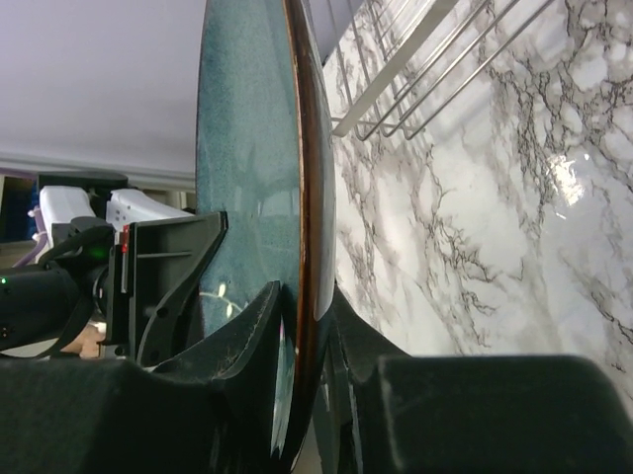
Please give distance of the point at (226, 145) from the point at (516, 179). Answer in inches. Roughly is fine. 9 in
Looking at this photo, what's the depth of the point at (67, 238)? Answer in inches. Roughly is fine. 14 in
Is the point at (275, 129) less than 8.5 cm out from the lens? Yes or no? no
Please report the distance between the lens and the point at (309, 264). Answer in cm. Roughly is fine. 9 cm
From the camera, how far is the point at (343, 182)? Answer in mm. 526 mm
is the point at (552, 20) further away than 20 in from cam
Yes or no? no
